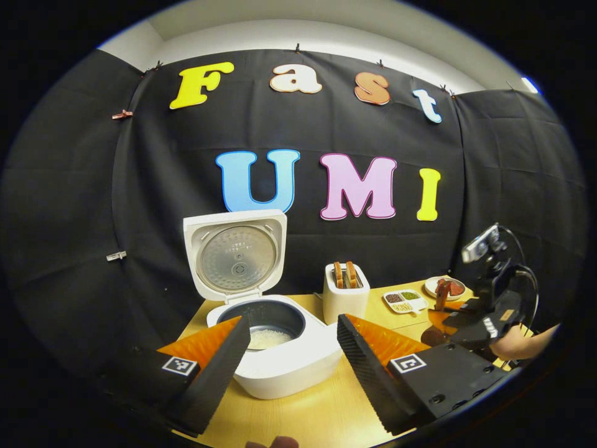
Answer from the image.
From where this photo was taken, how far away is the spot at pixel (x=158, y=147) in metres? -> About 0.616m.
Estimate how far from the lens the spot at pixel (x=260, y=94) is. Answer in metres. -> The spot at pixel (x=260, y=94) sits about 0.657m away.
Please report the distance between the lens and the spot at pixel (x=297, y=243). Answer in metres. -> It's about 0.786m away.
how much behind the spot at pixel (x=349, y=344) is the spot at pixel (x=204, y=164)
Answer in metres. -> Estimated 0.567m.
